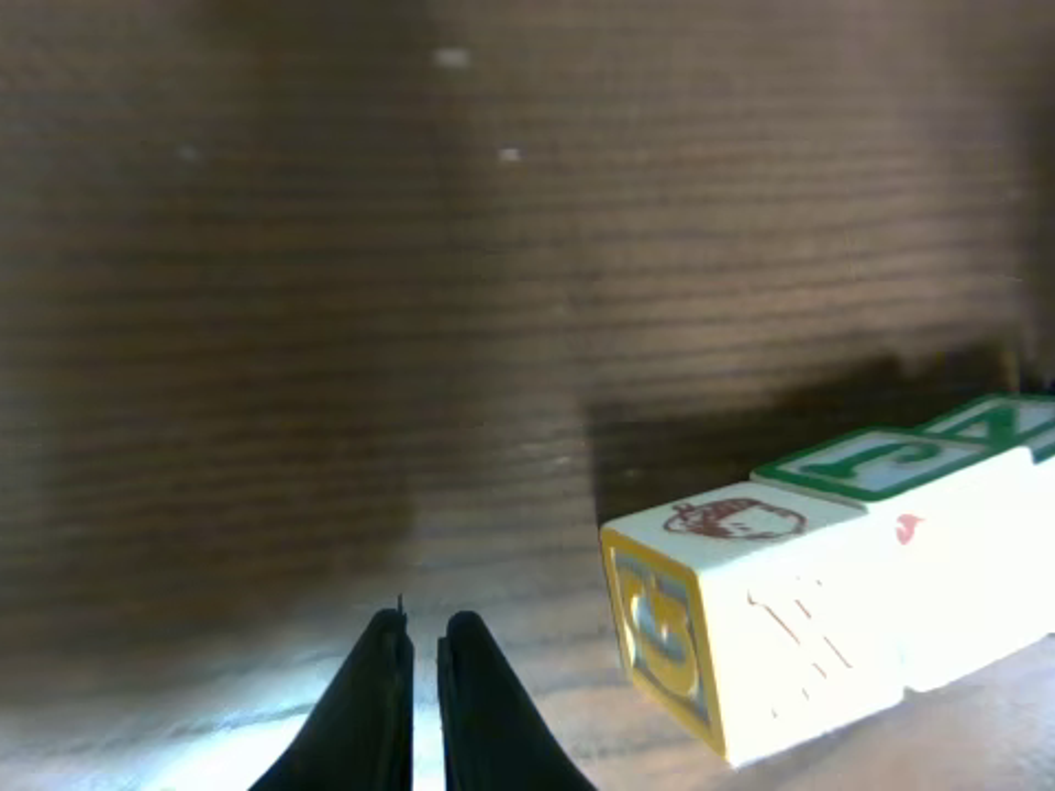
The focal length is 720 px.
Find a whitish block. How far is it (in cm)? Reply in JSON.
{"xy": [746, 567], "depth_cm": 9.9}
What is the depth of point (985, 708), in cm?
14.9
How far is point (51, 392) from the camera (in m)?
0.10
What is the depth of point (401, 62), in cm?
11.3
